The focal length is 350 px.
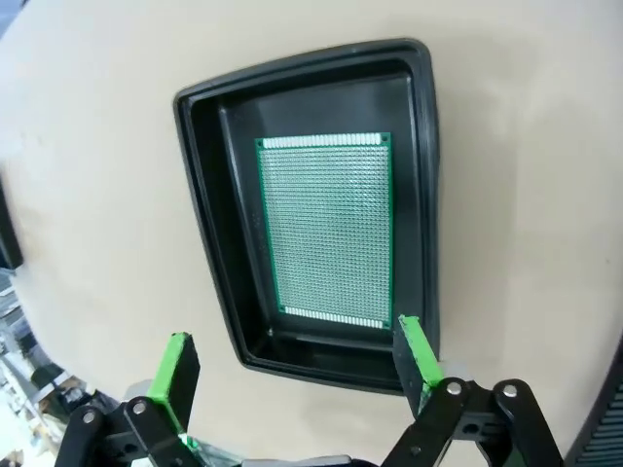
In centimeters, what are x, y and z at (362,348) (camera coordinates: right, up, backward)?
(3.3, -7.0, -22.4)

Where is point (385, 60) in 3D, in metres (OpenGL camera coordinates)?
(0.031, 0.077, -0.134)

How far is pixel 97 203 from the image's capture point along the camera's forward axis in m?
0.289

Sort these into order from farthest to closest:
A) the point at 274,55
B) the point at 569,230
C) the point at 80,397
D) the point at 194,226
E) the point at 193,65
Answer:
the point at 80,397
the point at 194,226
the point at 193,65
the point at 274,55
the point at 569,230

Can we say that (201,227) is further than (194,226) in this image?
No

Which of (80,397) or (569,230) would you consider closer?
(569,230)

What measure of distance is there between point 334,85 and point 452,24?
0.225ft

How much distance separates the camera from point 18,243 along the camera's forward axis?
429 mm

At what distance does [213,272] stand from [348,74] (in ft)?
0.450

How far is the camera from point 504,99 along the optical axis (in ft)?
0.461

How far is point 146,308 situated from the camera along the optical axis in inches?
12.38

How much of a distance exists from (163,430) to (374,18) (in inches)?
7.51

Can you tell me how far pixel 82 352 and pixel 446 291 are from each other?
0.531 meters

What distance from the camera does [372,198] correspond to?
0.185 metres

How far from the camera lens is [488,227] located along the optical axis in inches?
6.57

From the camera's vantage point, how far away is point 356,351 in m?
0.224

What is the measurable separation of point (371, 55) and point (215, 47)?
108mm

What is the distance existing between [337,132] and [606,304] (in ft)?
0.608

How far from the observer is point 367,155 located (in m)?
0.177

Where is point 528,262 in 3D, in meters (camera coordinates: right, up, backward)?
(0.115, -0.011, -0.164)

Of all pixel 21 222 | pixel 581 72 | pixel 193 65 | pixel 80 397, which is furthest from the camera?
pixel 80 397

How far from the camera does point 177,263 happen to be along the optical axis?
269 mm

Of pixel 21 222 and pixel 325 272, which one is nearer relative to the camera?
pixel 325 272
